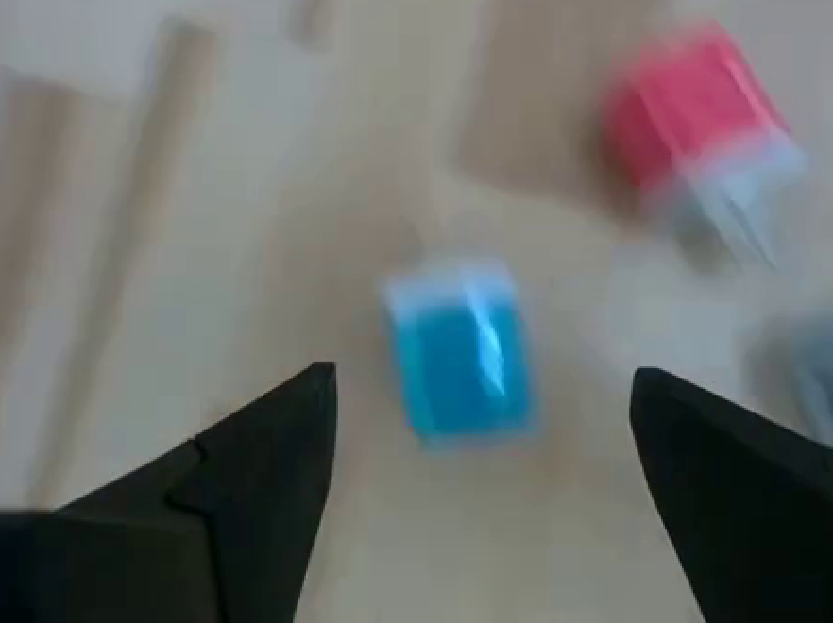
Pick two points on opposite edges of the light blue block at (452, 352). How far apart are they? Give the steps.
True span ≈ 2.8 cm
Edge pixels: (396, 362), (525, 341)
Span in pixels = √((525 - 396)² + (362 - 341)²) = 131 px
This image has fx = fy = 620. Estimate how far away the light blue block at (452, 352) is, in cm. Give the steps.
Depth = focal length · true span / span in pixels = 620 · 2.8 / 131 = 13.3 cm
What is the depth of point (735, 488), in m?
0.076
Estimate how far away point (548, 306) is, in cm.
15.8
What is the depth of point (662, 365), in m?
0.154
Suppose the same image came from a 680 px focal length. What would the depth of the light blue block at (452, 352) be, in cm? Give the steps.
Depth = focal length · true span / span in pixels = 680 · 2.8 / 131 = 14.5 cm
